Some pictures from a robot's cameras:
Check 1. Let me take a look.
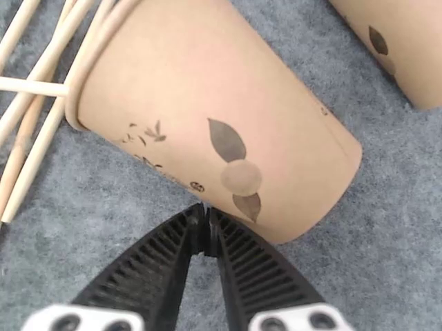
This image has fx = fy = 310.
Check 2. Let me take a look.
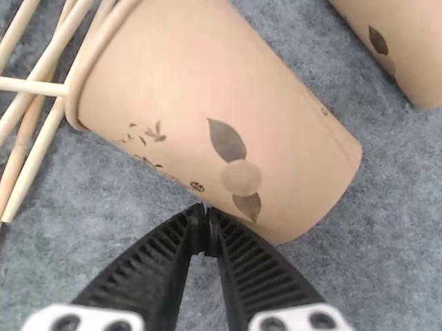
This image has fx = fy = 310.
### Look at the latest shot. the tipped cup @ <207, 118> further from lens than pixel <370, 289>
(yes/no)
no

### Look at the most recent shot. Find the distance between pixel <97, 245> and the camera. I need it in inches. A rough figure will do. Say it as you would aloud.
five inches

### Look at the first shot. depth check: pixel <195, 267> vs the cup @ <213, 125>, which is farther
pixel <195, 267>

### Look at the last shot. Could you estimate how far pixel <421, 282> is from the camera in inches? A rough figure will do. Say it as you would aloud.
six inches

